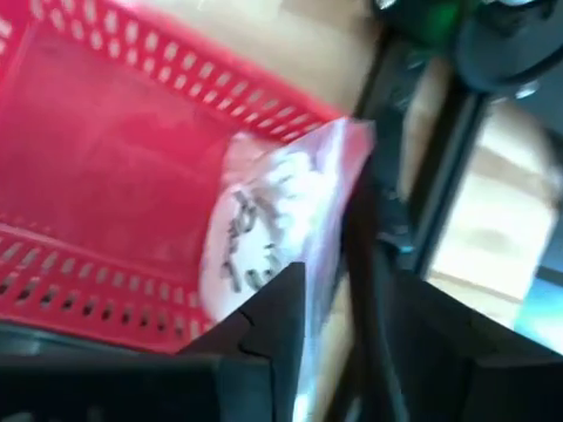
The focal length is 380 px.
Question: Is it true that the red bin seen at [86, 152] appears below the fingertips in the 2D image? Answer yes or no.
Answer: no

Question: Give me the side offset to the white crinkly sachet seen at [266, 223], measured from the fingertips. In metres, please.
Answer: 0.025 left

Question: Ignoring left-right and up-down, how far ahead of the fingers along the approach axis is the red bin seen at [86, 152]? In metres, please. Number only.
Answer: 0.072

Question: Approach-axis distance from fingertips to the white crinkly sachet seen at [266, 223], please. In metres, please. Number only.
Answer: 0.029

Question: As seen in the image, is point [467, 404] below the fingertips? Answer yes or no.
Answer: yes

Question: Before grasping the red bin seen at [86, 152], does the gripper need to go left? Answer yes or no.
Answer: yes

